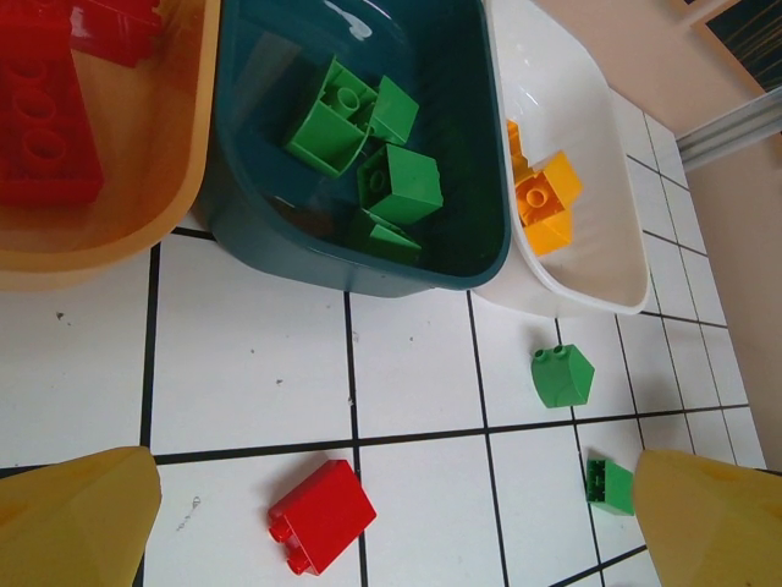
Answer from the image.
Which way, right or left, would I slide the gripper in a photo edit to move it away from the green plastic block at pixel (563, 373)? -> left
Panning which way, right or left, would carry the green plastic block at pixel (563, 373) out of view before it ever reaches the centre? -> left
To put the orange tub at pixel (150, 110) at the image centre by turning the camera, should the camera turn right or left? -> left
